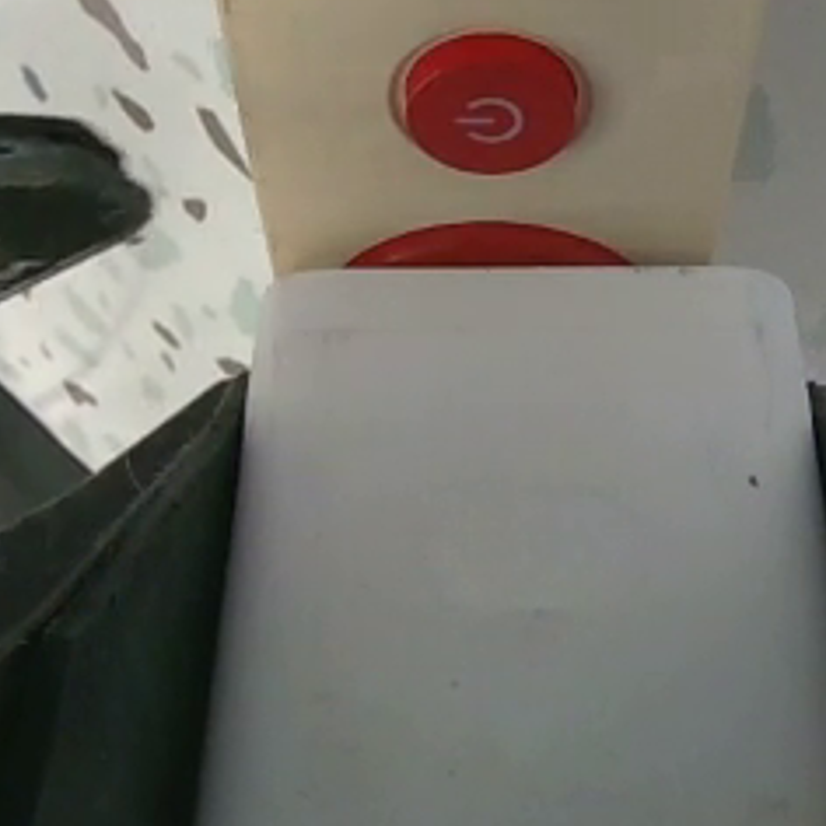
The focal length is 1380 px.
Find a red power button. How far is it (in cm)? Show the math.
Pixel: (491, 103)
Opposite edges: (397, 103), (582, 103)
Span in the image = 582 - 397 = 185 px
Real span: about 1.6 cm
Depth = focal length * real span / span in the image = 1380 * 1.6 / 185 = 11.9 cm
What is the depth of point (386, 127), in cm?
12.3
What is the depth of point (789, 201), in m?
0.188
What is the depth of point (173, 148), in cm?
29.8
